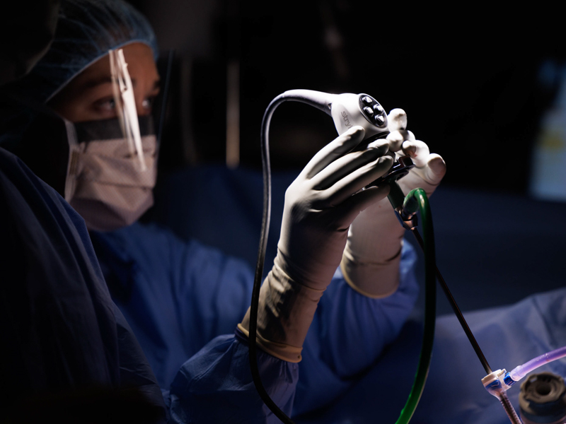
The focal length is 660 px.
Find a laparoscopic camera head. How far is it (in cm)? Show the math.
Pixel: (345, 109)
Endpoints: (286, 91), (386, 124)
Size in the image = sqrt((386 - 286)**2 + (124 - 91)**2) = 105 px
Physical size ~ 11.6 cm
Distance = focal length * physical size / size in the image = 660 * 11.6 / 105 = 72.9 cm
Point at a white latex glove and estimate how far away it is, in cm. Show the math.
Pixel: (315, 239)
Endpoints: (266, 351), (361, 128)
Size in the image = sqrt((361 - 266)**2 + (351 - 128)**2) = 242 px
Physical size ~ 26.8 cm
Distance = focal length * physical size / size in the image = 660 * 26.8 / 242 = 73.1 cm
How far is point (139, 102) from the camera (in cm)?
94.1
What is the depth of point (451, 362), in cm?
88.0
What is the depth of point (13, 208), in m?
0.664
